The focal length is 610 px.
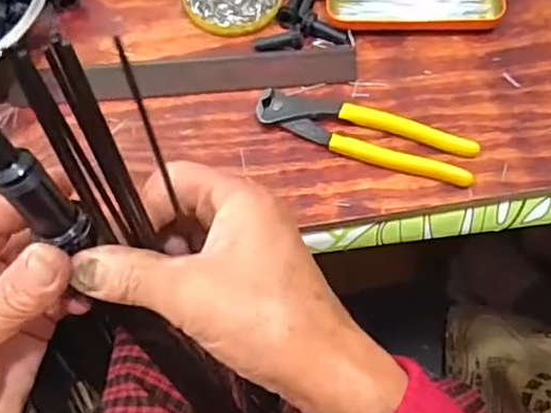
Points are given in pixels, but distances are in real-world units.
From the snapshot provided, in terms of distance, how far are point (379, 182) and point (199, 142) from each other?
138mm

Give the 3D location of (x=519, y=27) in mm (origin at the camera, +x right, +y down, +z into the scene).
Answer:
(205, -150, 503)

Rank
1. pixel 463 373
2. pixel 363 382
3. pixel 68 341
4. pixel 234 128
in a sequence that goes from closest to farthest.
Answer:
pixel 363 382, pixel 234 128, pixel 463 373, pixel 68 341

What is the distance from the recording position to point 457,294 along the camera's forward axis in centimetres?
117.6

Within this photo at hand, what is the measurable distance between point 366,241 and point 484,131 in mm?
124

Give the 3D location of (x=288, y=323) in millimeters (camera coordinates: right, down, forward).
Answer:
(5, 45, 237)

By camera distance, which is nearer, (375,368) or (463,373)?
(375,368)

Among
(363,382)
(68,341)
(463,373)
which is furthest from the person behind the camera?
(68,341)

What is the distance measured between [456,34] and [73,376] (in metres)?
0.953

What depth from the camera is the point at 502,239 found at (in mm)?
1141

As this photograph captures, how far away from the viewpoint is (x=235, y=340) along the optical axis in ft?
0.782

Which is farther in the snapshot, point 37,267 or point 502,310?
point 502,310

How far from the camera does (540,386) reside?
30.72 inches

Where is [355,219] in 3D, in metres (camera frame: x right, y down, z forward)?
(0.058, 0.009, 0.441)

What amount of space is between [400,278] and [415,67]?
774 mm

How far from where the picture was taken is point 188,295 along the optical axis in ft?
0.785

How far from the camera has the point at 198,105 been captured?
1.592 ft

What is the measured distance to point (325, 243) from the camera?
0.459m

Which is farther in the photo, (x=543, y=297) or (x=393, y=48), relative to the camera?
(x=543, y=297)

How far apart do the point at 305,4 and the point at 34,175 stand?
0.340 m

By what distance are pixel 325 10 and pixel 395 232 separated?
195mm

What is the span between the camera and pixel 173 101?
1.605 ft

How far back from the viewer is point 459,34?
50.5 cm
